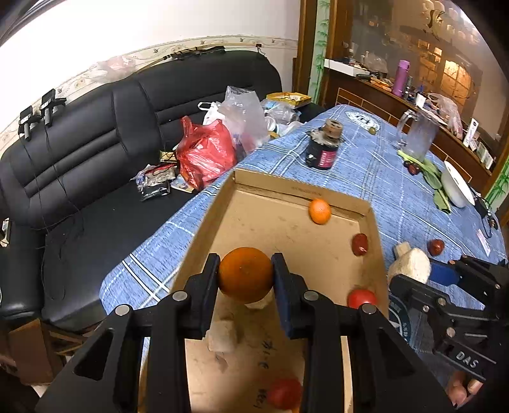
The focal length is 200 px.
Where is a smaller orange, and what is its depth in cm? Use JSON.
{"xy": [320, 213], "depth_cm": 23.3}
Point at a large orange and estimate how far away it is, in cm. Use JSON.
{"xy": [246, 277], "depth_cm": 10.0}
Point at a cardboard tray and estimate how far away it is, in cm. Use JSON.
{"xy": [260, 211], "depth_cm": 25.7}
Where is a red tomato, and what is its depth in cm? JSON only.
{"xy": [358, 297], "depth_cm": 16.3}
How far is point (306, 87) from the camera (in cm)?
128.3
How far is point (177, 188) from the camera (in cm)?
75.7
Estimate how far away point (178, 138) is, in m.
0.875
